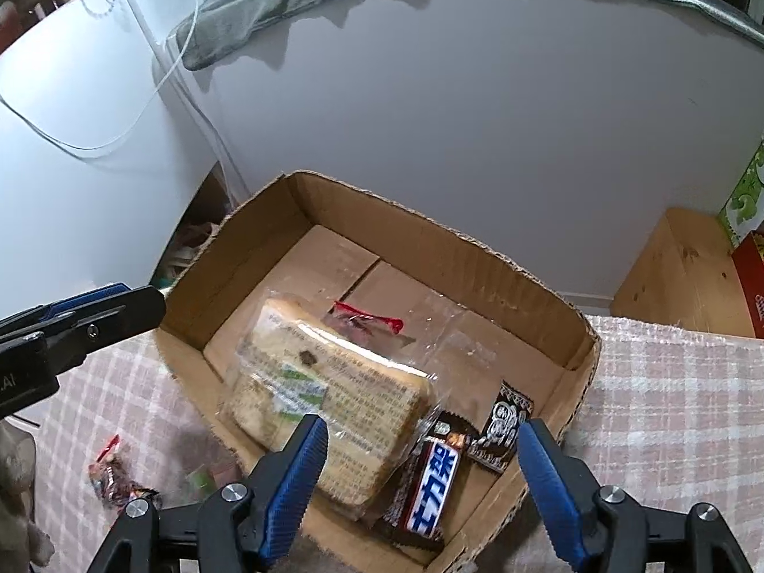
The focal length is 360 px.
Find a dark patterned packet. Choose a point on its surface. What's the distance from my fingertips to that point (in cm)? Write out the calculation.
Where the fingertips would meet: at (422, 429), depth ≈ 12.9 cm
Dark patterned packet: at (501, 423), depth ≈ 19.1 cm
Ahead = object depth − fingertip depth = 19.1 − 12.9 = 6.2 cm
Right of the fingertips ≈ 4.5 cm
Down from the fingertips ≈ 1.5 cm
Straight-line distance = √(ahead² + right² + down²) = √(6.2² + 4.5² + 1.5²) = 7.8 cm
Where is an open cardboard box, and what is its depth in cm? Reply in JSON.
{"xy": [234, 256], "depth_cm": 24.9}
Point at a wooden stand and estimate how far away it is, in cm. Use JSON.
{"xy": [682, 268], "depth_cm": 53.1}
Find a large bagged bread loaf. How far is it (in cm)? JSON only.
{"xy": [326, 394], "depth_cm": 17.1}
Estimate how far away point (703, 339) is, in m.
0.213
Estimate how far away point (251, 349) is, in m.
0.187
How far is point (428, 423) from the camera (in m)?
0.183
